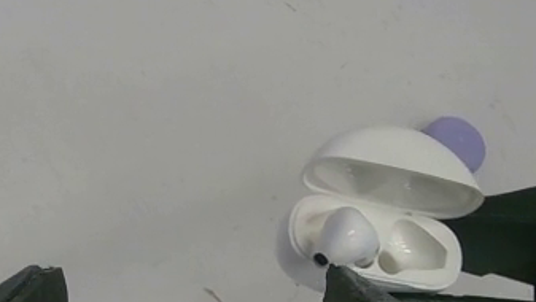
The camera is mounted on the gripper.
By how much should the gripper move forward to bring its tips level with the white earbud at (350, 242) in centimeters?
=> 1.2cm
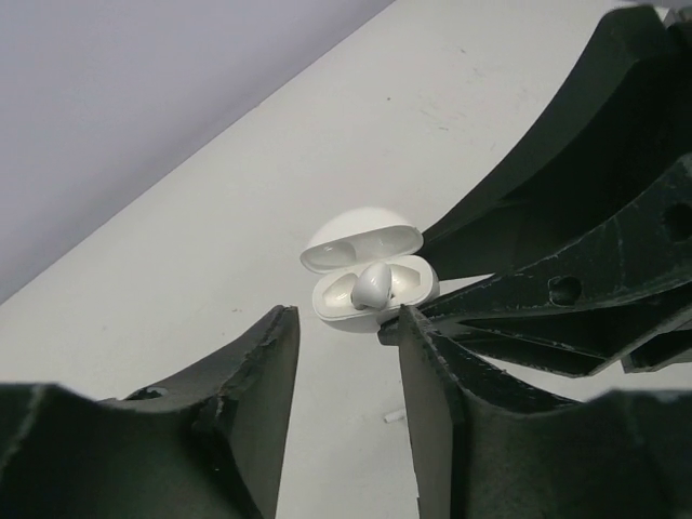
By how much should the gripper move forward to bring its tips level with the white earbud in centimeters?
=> 0.6cm
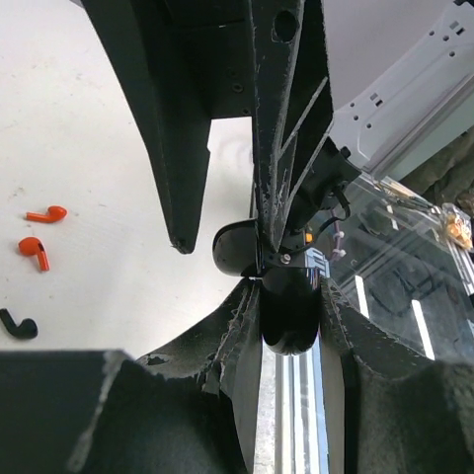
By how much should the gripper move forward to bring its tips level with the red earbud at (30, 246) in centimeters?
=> 11.4cm
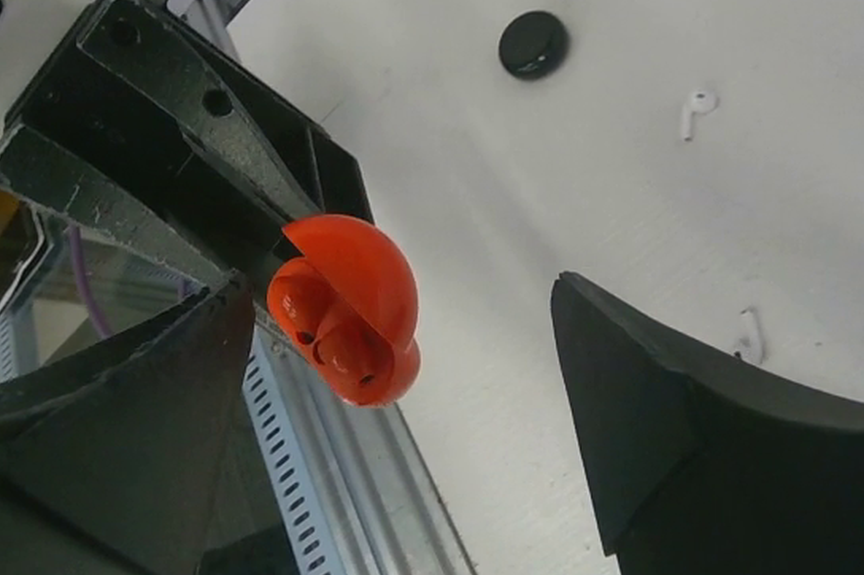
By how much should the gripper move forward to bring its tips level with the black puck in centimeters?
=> 27.2cm
